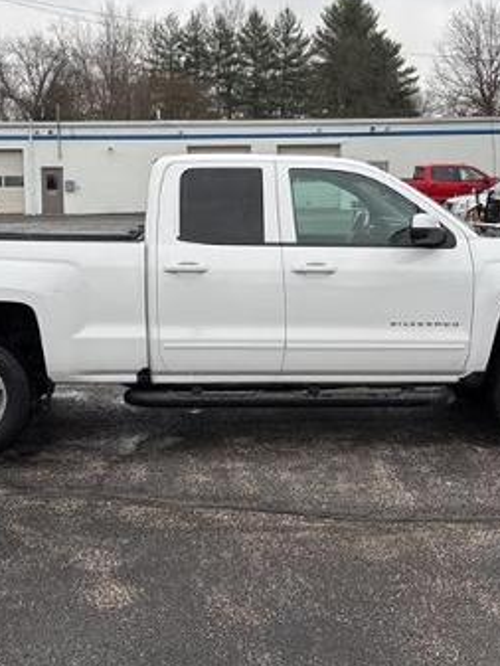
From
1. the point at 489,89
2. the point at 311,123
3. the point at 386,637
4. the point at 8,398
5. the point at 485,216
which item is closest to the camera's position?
the point at 386,637

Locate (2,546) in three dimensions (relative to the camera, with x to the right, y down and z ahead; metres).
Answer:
(-1.19, 1.02, 4.42)

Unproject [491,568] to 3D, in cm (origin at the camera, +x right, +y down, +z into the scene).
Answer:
(108, 105, 421)

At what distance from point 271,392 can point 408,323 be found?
957 millimetres

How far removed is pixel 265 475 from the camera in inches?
216

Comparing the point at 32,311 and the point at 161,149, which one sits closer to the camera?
the point at 32,311

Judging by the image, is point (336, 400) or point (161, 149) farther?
point (161, 149)

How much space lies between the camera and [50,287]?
5.50 m

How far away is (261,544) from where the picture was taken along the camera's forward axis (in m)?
4.46

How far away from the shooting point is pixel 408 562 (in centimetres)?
426

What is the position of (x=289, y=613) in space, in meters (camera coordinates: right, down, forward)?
(0.16, 1.13, 3.76)

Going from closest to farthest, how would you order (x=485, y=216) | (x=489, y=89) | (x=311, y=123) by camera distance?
(x=485, y=216) < (x=311, y=123) < (x=489, y=89)

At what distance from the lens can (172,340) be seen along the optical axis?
5.60m

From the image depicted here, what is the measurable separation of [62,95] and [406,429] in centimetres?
6626

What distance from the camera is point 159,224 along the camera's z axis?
565 cm

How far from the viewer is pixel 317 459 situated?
19.1 feet

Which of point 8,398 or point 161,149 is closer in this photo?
point 8,398

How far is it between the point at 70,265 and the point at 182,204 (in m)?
0.81

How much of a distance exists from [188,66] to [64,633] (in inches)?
2689

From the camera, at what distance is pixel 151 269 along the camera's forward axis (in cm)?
556

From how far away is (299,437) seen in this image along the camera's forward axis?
631 cm

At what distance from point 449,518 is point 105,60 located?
67.5m

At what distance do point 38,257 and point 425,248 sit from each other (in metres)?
2.39
